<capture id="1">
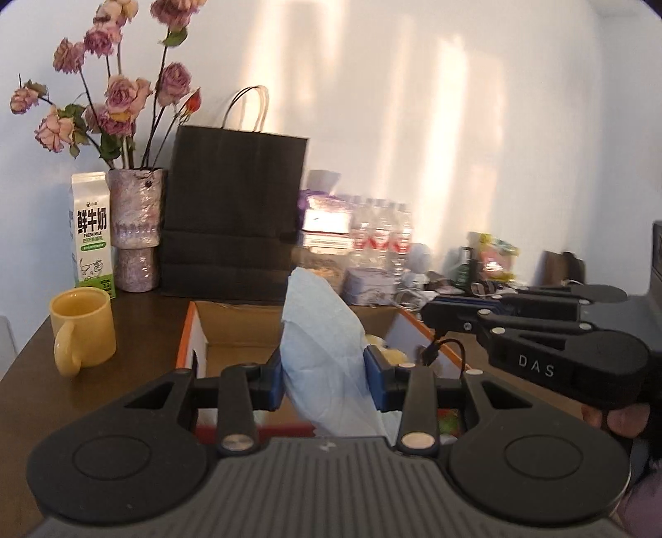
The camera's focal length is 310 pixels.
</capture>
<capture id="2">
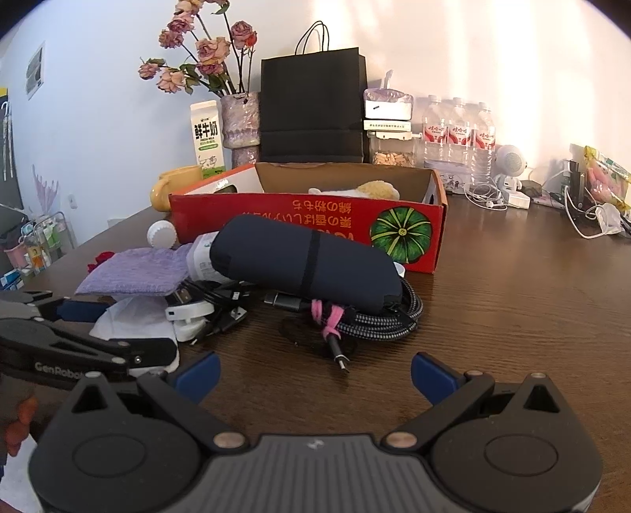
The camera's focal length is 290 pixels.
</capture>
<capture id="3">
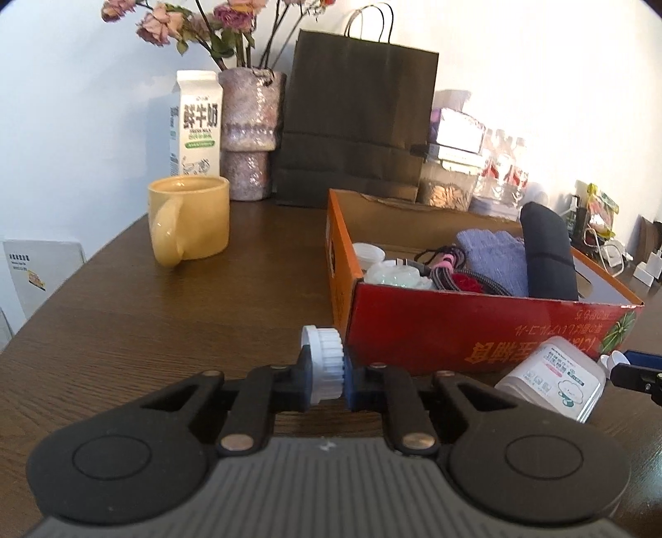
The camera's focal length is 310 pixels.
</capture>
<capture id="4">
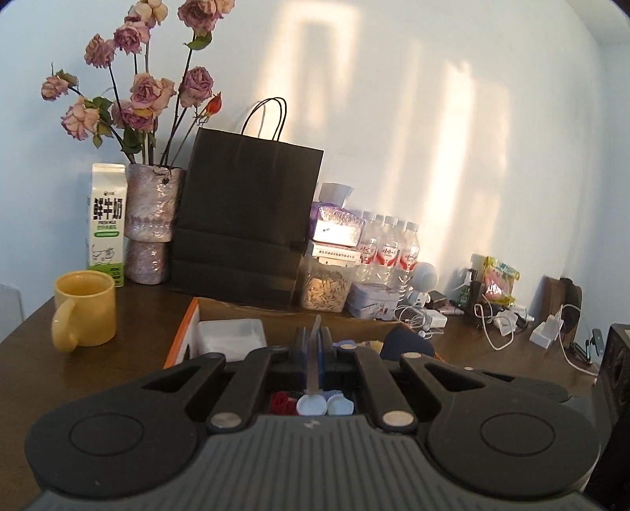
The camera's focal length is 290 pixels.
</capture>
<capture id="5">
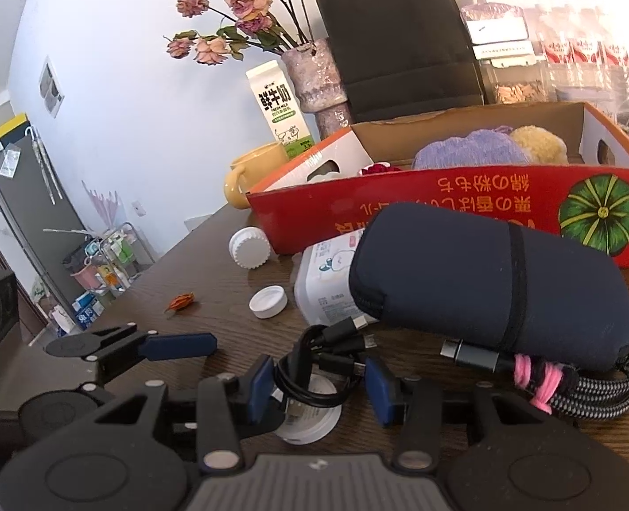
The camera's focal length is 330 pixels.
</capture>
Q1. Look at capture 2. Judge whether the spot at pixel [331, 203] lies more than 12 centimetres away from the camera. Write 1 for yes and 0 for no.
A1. 1

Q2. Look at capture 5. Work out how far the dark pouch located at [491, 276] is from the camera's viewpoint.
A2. 11 centimetres

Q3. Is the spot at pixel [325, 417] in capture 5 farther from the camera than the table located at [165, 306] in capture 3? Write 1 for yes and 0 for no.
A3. 0

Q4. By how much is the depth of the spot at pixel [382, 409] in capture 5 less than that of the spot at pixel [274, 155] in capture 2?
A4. 59 centimetres

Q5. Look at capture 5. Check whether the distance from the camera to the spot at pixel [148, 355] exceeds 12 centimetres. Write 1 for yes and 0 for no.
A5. 1

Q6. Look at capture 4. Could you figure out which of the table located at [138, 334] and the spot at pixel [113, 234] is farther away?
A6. the spot at pixel [113, 234]

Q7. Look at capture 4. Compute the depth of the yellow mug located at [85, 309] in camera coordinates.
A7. 28 centimetres

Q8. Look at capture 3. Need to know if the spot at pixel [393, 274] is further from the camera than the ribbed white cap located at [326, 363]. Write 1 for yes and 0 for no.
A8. 1

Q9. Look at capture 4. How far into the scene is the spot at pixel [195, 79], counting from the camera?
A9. 39 centimetres

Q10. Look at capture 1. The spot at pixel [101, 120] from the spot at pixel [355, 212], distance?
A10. 57 centimetres

